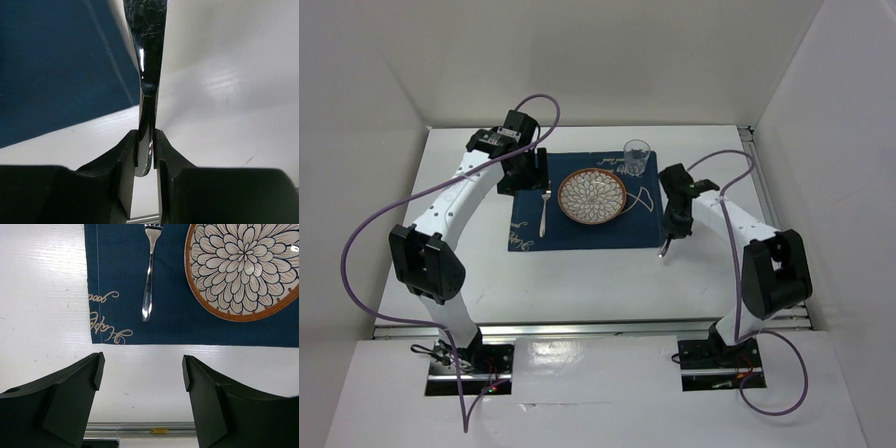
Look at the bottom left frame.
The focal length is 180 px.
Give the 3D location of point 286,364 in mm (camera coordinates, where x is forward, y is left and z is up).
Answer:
(383, -290, -57)

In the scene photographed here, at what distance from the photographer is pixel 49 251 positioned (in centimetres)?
27.3

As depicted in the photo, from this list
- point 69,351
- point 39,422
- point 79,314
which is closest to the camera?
point 39,422

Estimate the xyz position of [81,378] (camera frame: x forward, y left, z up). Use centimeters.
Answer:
(11.1, 4.1, -2.5)

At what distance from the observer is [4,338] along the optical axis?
12.76 inches

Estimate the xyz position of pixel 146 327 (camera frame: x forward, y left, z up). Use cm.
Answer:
(32.7, 0.5, 1.8)

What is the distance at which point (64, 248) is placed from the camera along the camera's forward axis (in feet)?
0.892

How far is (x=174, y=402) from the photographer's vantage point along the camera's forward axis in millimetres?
407

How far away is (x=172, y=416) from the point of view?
42.4 centimetres

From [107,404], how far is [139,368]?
0.115 metres

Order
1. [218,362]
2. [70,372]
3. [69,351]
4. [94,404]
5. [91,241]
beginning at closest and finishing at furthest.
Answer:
[70,372]
[91,241]
[69,351]
[218,362]
[94,404]

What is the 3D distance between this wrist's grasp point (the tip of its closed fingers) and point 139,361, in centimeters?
21.2

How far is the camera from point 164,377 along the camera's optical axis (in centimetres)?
37.8

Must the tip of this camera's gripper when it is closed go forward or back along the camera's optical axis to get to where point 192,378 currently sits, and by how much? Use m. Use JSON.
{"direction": "back", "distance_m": 0.021}

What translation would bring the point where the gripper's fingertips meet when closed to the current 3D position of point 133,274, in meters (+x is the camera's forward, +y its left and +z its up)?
(0.141, 0.020, 0.118)

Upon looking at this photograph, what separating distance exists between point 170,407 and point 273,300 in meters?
0.291

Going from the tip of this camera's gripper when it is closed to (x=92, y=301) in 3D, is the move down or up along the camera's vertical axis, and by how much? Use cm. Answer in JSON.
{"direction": "up", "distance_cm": 7.7}

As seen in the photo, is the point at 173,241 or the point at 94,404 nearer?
the point at 173,241

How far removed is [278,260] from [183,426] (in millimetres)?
389

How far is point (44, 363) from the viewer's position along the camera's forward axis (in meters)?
0.349

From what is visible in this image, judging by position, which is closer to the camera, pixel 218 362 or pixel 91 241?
pixel 91 241

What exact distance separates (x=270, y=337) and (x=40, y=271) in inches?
16.52

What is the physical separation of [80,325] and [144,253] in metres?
0.162

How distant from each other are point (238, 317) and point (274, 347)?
0.138 m

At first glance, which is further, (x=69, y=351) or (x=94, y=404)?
(x=94, y=404)

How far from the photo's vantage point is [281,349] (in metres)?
0.367

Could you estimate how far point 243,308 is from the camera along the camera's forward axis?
0.991 ft
